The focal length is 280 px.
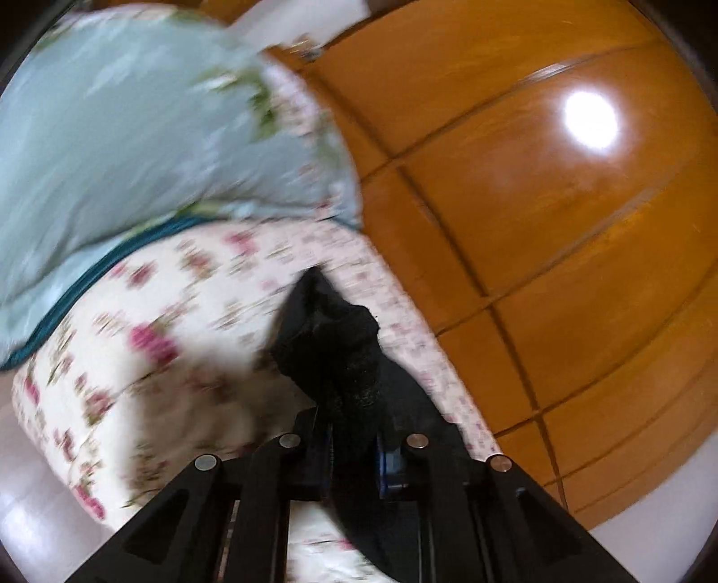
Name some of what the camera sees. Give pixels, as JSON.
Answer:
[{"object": "pants", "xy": [341, 350]}, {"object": "pale blue floral pillow", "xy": [134, 148]}]

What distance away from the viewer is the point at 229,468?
66 mm

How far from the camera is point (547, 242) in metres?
0.498

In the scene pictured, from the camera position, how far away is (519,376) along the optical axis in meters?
0.613

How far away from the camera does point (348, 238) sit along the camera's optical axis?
0.458 meters

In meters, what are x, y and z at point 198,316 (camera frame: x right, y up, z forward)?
(-0.097, -0.003, 0.155)

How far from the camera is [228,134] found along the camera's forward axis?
0.188 m

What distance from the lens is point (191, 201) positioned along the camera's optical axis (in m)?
0.187

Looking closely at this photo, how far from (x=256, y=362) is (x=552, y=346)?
69.5cm

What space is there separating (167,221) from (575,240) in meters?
0.734

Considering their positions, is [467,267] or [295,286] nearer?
[295,286]

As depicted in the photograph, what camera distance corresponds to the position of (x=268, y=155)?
0.808ft

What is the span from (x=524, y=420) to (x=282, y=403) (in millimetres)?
765

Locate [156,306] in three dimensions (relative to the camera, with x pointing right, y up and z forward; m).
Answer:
(-0.117, 0.003, 0.135)

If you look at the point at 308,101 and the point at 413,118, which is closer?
the point at 308,101

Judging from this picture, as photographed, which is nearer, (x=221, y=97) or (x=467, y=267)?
(x=221, y=97)

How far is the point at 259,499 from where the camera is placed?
0.051m

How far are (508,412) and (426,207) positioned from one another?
59.3 centimetres
